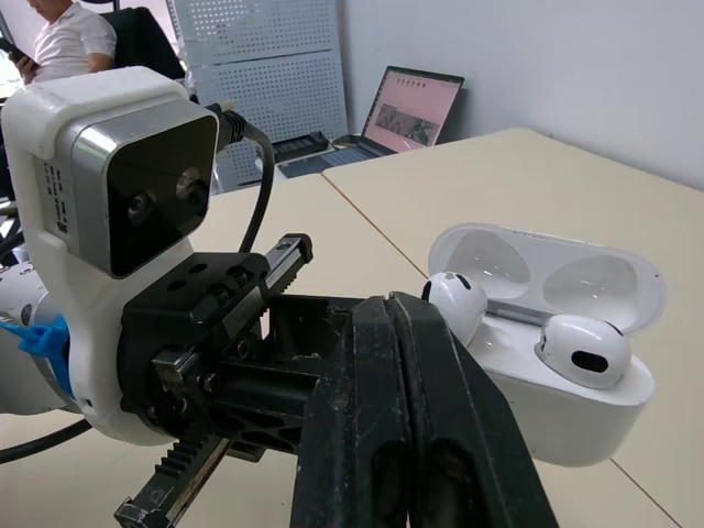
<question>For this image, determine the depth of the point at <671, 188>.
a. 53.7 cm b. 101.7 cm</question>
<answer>a.</answer>
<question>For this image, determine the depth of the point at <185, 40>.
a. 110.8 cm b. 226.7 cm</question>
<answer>a.</answer>
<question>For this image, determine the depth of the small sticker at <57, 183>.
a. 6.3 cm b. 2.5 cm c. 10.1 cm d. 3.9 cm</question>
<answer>c.</answer>
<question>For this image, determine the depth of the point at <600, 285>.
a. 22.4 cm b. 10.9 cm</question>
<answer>b.</answer>
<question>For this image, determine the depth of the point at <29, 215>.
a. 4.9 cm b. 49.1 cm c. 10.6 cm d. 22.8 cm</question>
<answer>c.</answer>
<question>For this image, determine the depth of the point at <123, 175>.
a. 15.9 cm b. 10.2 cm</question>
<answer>b.</answer>
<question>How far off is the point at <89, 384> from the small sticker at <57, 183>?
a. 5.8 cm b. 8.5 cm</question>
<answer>a.</answer>
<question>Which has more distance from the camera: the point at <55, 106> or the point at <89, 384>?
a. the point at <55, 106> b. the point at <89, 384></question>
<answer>b.</answer>
